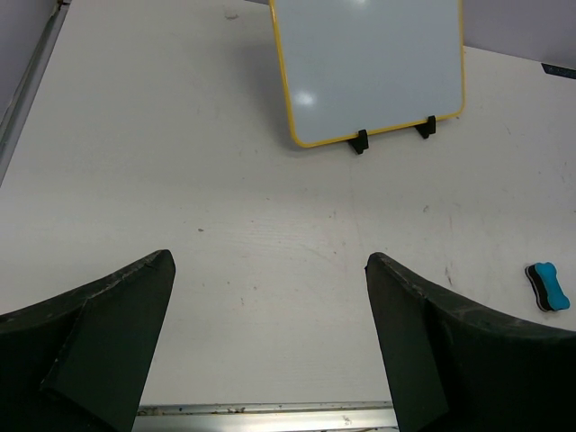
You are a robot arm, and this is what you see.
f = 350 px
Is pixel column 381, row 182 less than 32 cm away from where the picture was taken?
Nope.
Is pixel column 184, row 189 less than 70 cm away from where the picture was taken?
Yep.
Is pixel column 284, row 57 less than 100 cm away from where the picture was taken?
Yep.
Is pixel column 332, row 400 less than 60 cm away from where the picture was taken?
Yep.
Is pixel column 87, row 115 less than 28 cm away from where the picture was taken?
Nope.
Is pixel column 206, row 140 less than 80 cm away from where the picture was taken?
Yep.
